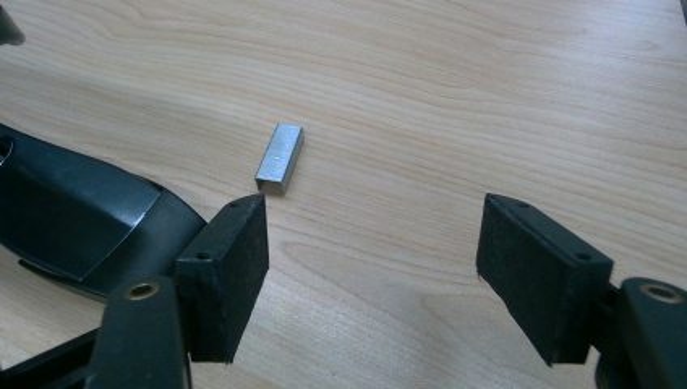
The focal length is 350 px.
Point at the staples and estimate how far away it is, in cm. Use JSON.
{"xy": [281, 159], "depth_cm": 16.0}
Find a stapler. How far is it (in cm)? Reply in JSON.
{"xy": [72, 219], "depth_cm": 13.6}
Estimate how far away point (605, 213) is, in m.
0.16
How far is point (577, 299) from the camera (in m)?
0.07
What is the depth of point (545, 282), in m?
0.07
